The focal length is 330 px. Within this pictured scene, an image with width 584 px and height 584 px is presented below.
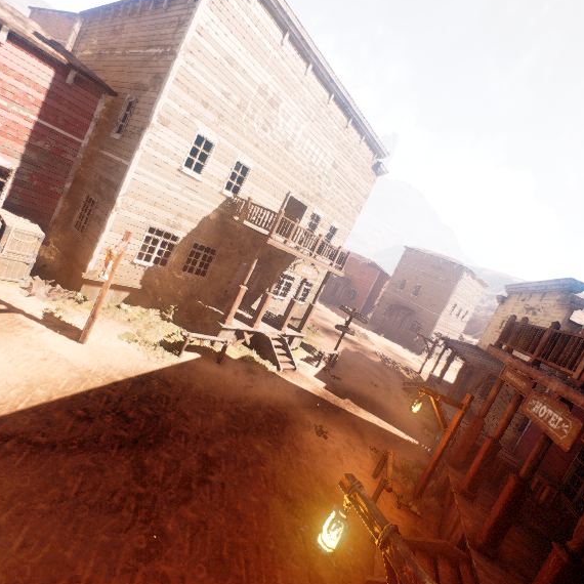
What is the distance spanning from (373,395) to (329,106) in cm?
1447

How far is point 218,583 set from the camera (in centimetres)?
505

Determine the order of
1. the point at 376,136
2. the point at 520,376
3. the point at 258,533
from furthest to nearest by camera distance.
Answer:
the point at 376,136 > the point at 520,376 > the point at 258,533

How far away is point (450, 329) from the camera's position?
39508 mm

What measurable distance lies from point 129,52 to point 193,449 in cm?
1456

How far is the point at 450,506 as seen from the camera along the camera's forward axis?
28.0ft

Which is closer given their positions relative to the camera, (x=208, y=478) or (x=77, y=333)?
(x=208, y=478)

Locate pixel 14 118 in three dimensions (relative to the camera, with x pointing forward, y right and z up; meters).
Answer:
(10.63, -8.90, 5.61)

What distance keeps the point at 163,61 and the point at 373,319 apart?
36614mm

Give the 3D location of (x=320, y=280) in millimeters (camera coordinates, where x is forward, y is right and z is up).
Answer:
(21575, 1885, 817)

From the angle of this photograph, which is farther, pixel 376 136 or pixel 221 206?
pixel 376 136

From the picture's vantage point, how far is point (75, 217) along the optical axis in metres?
12.8

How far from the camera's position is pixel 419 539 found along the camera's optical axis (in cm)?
688

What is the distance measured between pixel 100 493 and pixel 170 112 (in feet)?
35.5

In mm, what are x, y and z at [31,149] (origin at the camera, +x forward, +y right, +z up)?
(11242, -8839, 4876)

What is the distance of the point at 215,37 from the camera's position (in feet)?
35.8

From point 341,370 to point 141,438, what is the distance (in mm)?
12527

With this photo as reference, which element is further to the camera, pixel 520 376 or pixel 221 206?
pixel 221 206

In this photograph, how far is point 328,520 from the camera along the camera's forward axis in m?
3.44

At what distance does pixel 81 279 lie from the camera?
11.8m

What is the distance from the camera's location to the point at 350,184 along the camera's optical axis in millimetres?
19573

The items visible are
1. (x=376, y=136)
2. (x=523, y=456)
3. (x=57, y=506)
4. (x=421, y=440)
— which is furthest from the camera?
(x=376, y=136)

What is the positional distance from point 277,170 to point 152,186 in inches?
231
